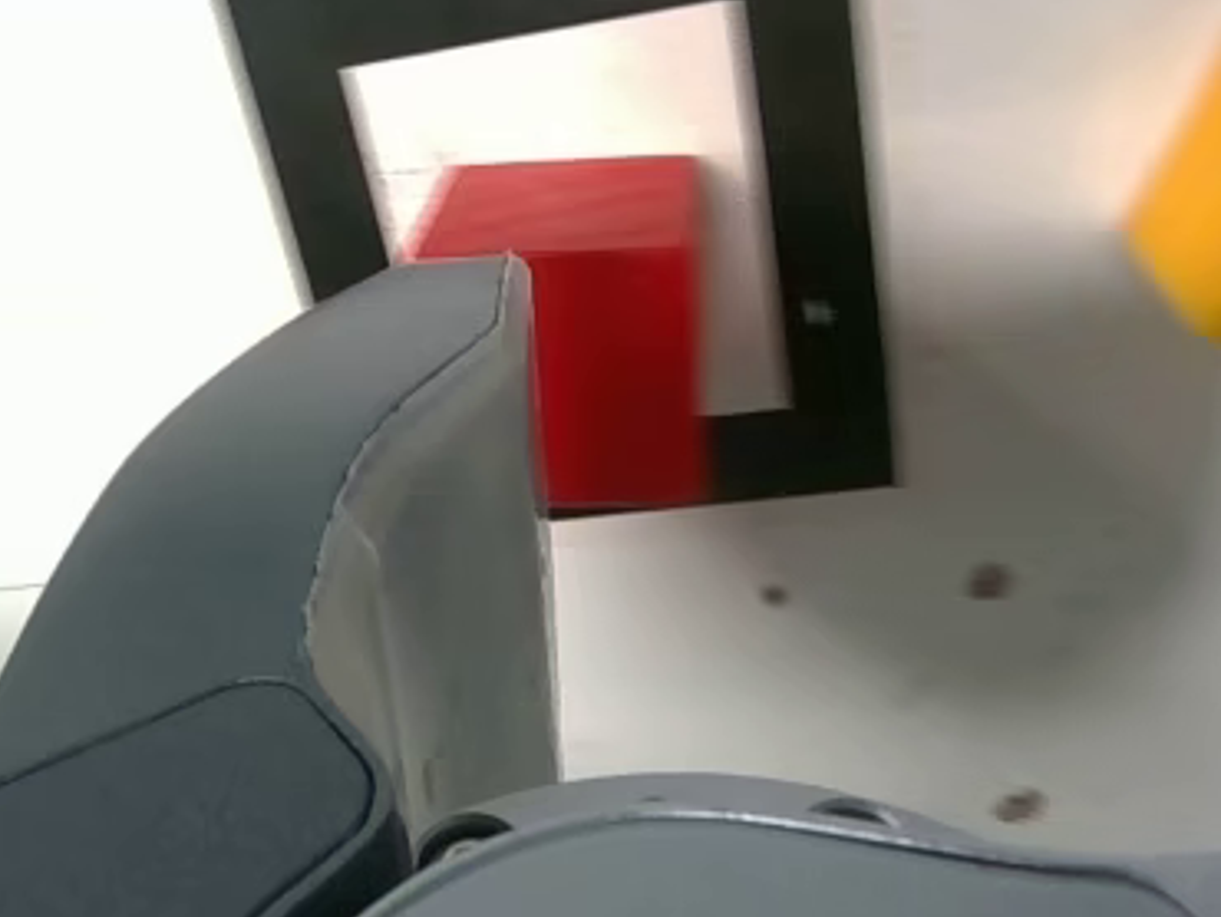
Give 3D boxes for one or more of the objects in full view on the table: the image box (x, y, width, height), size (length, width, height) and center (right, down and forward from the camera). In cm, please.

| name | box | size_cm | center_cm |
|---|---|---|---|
| red block | [409, 158, 297, 350] | [4.0, 3.8, 4.4] | [-0.6, -2.2, 19.5] |

